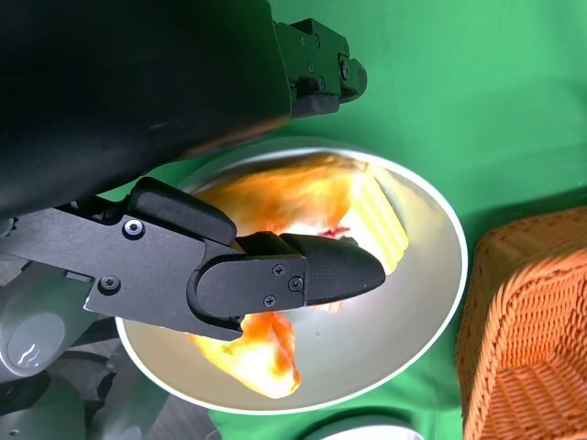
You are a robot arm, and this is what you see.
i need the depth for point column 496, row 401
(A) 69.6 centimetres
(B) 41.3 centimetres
B
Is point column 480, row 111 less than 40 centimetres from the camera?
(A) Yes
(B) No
A
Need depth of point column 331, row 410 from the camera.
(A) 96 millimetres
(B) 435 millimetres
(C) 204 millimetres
B
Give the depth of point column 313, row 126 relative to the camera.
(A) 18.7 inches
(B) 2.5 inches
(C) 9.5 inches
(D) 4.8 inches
C
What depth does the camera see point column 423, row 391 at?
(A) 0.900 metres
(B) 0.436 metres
B
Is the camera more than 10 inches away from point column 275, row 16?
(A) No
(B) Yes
A
